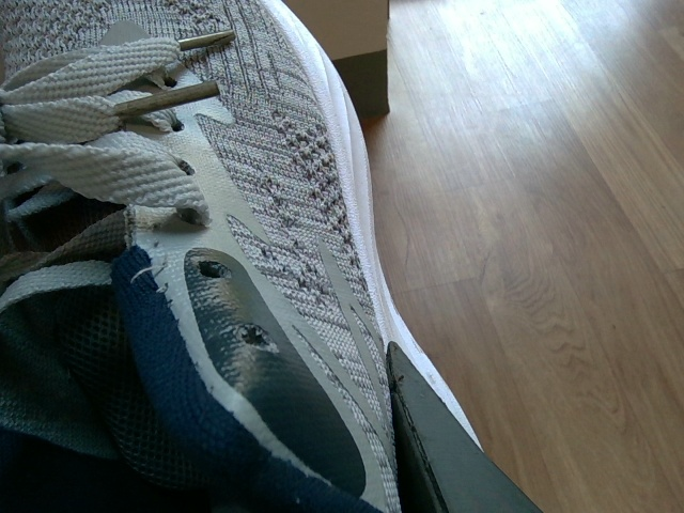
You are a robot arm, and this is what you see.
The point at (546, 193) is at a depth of 60.3 cm.
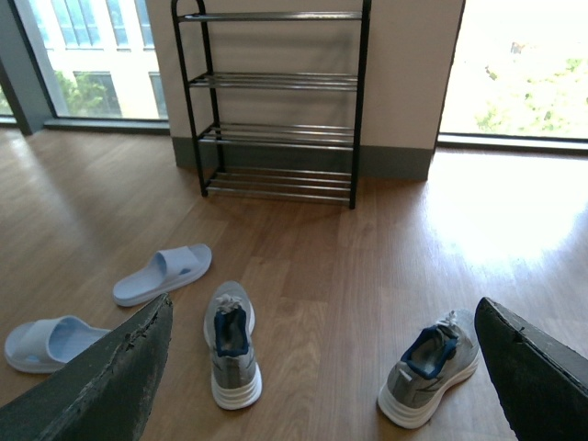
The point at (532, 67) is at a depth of 141.8 cm.
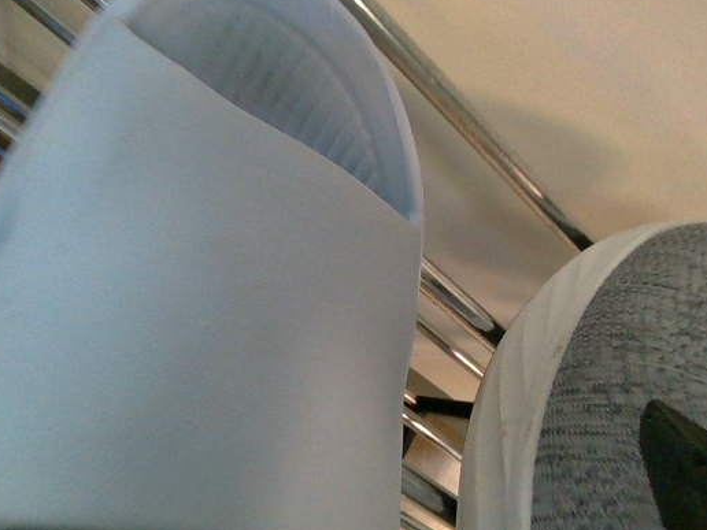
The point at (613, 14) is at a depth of 18.4 cm.
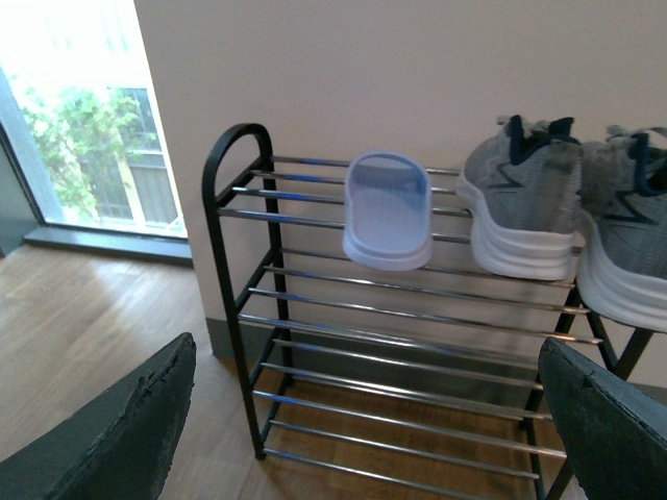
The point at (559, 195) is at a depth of 31.3 cm.
